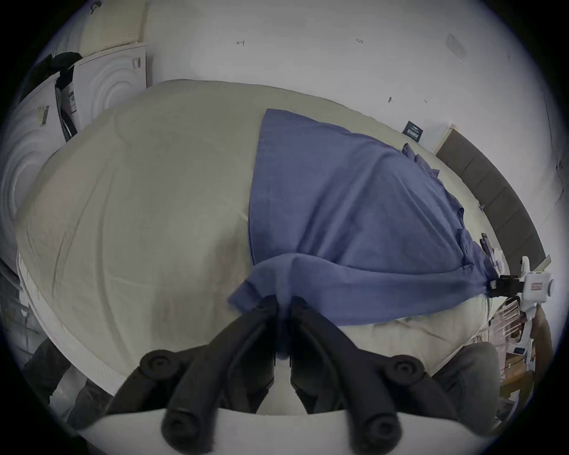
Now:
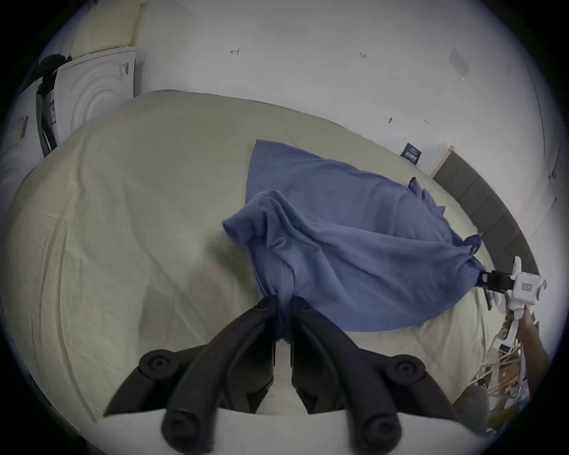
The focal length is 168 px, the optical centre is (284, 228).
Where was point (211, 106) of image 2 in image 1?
[224, 89]
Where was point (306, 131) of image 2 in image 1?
[308, 107]
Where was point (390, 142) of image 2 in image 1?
[391, 120]
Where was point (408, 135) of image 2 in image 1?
[408, 113]
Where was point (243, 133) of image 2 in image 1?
[255, 106]
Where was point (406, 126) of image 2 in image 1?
[406, 104]
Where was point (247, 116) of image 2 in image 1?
[256, 96]
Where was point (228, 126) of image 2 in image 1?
[242, 102]
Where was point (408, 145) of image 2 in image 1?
[409, 123]
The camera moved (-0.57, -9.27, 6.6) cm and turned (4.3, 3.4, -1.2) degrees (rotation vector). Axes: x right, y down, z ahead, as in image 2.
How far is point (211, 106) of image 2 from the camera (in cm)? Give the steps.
Same point in image 1: (224, 89)
Lens distortion: too large to triangulate
Depth by eye: about 44.1 cm
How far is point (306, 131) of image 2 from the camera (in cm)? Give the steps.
Same point in image 1: (308, 107)
Lens distortion: too large to triangulate
Depth by eye: about 46.4 cm
